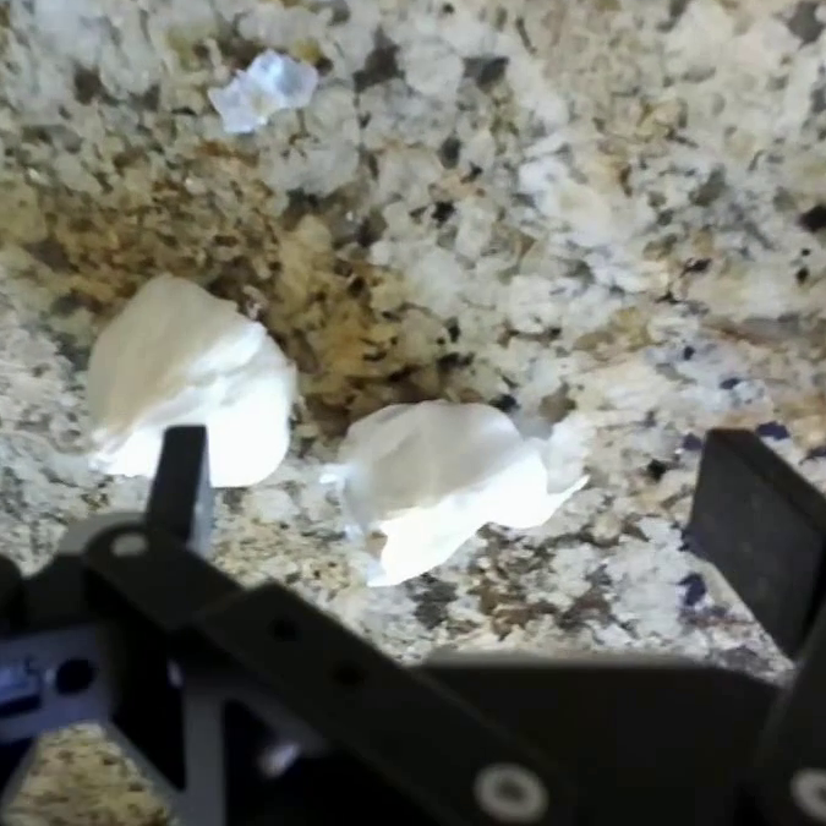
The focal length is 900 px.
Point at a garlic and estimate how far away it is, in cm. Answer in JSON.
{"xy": [437, 483], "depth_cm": 22.6}
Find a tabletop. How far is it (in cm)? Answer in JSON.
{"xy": [662, 191], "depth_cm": 21.4}
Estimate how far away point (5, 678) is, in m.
0.107
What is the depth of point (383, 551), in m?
0.239
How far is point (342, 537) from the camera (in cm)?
29.0
